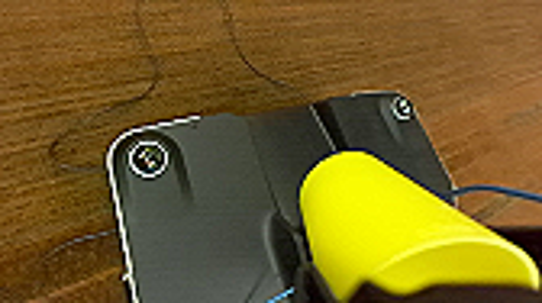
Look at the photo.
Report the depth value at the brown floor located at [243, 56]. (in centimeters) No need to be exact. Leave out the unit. 87
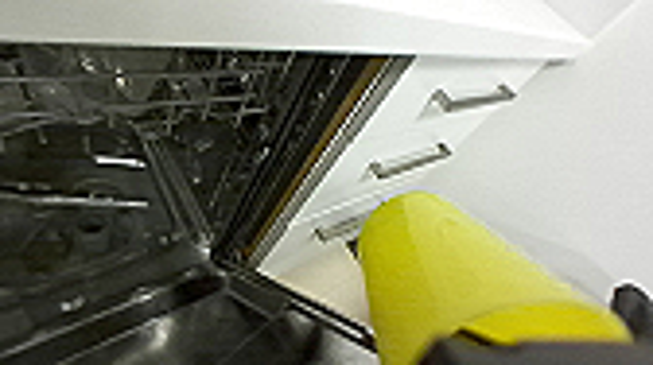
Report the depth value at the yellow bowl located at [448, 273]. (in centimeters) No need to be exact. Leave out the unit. 13
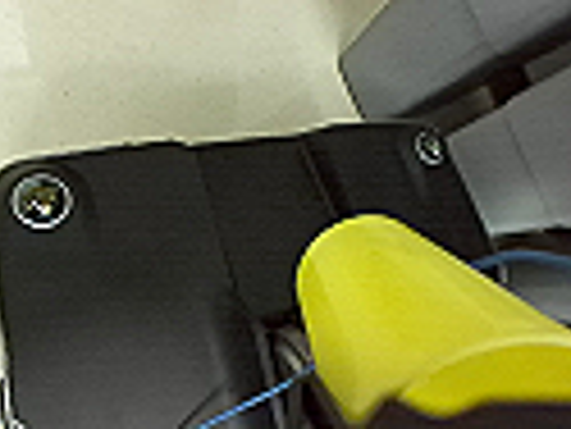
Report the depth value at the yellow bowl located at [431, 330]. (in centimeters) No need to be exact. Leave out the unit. 16
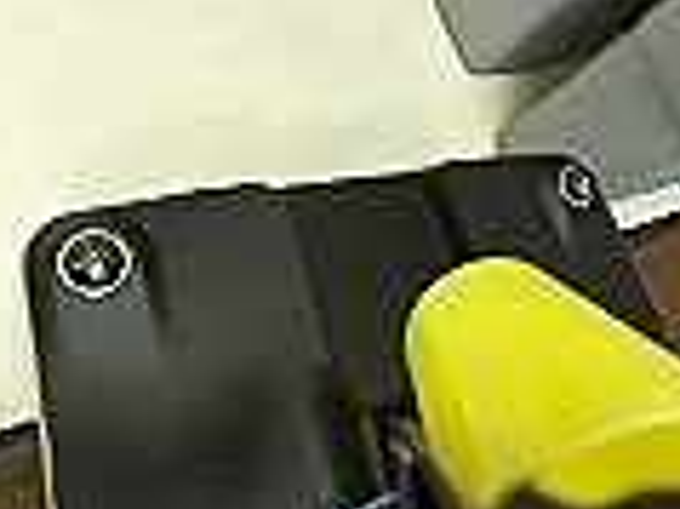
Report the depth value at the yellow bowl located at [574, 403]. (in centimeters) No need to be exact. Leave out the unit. 12
